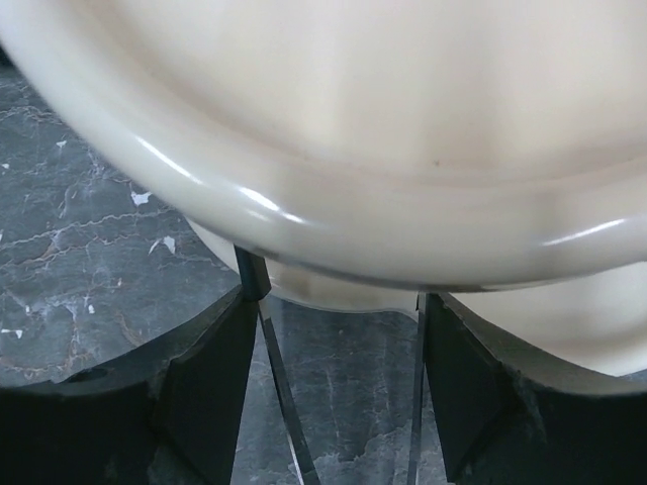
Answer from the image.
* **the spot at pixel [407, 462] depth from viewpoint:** 169 mm
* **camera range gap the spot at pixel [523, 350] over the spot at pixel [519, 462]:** 21 mm
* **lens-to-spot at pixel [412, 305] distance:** 171 mm
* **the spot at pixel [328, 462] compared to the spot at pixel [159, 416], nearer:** the spot at pixel [159, 416]
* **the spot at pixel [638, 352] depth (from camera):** 159 mm
